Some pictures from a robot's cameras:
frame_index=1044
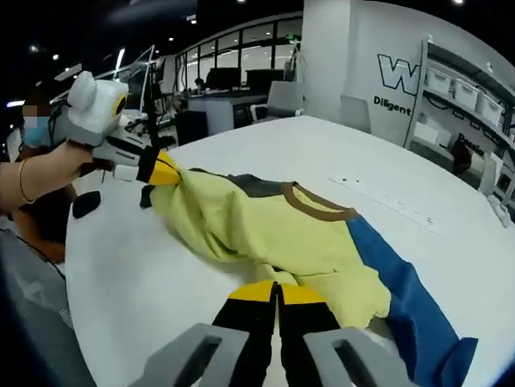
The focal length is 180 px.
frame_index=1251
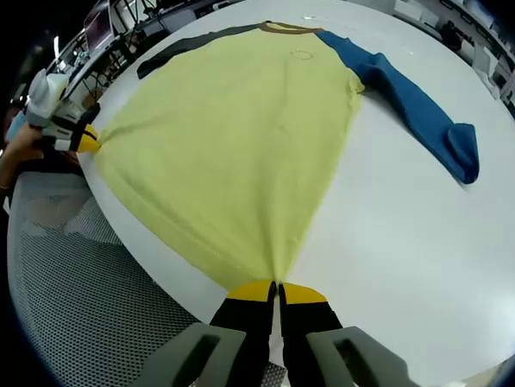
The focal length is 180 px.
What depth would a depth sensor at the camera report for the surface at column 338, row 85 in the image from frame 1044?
73.2 inches
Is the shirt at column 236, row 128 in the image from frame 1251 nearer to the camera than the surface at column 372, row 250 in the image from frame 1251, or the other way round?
the surface at column 372, row 250 in the image from frame 1251
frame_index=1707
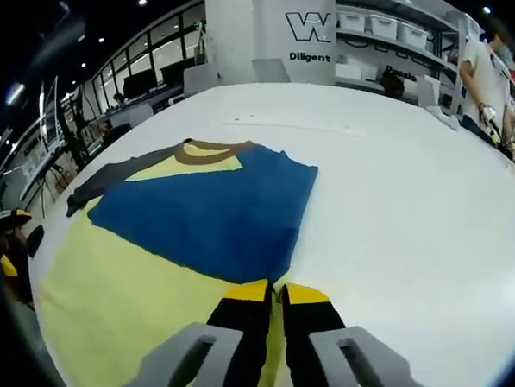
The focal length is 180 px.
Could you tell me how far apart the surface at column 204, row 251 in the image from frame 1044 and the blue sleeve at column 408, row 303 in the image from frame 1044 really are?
10.8 inches
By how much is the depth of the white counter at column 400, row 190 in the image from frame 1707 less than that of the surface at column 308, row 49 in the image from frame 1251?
1.3 inches
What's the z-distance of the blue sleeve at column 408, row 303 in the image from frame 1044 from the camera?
5.4 inches
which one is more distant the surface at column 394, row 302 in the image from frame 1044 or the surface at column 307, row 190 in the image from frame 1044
the surface at column 307, row 190 in the image from frame 1044
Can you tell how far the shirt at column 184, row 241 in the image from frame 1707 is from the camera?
5.8 inches
